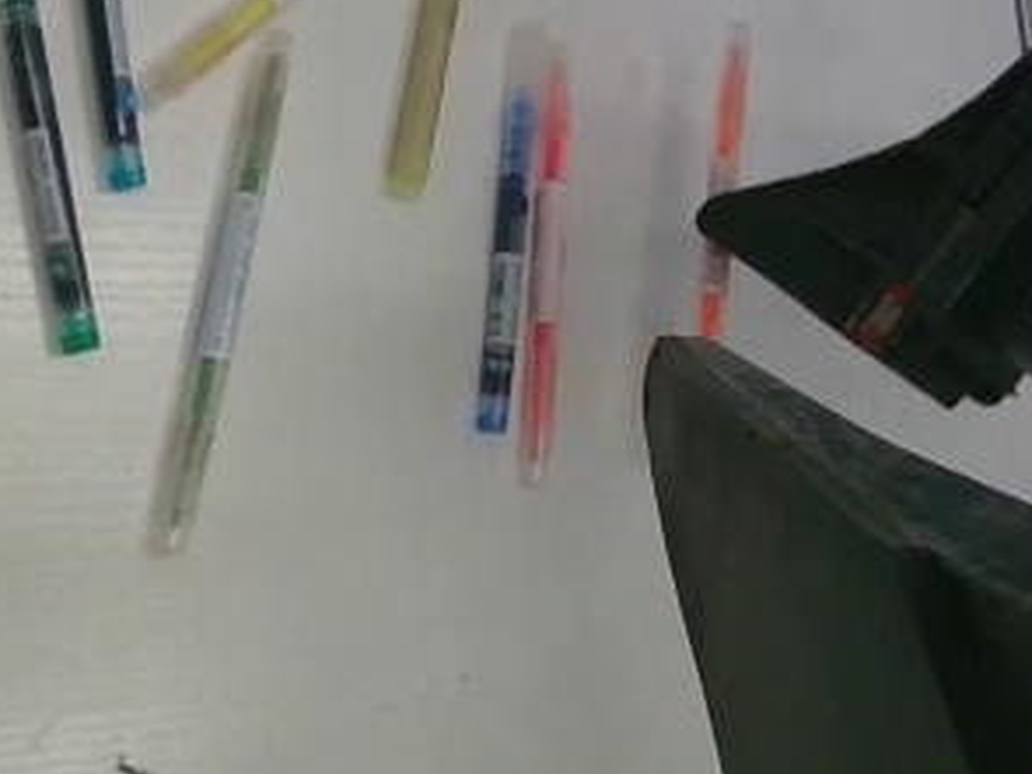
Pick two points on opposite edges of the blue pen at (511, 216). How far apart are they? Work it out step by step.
Physical span ≈ 14.2 cm
Edges: (492, 433), (529, 25)
Span in pixels = √((529 - 492)² + (433 - 25)²) = 410 px
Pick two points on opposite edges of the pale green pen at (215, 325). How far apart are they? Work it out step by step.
Physical span ≈ 15.3 cm
Edges: (167, 556), (278, 32)
Span in pixels = √((278 - 167)² + (556 - 32)²) = 536 px
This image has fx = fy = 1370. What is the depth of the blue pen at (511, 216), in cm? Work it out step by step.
Depth = focal length × physical span / span in pixels = 1370 × 14.2 / 410 = 47.4 cm
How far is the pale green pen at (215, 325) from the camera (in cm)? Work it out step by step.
Depth = focal length × physical span / span in pixels = 1370 × 15.3 / 536 = 39.1 cm
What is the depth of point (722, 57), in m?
0.542
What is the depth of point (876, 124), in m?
0.604
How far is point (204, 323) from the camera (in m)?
0.375
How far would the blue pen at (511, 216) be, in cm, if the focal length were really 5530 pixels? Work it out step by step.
Depth = focal length × physical span / span in pixels = 5530 × 14.2 / 410 = 191.5 cm
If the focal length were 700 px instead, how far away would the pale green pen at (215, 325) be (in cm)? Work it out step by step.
Depth = focal length × physical span / span in pixels = 700 × 15.3 / 536 = 20.0 cm
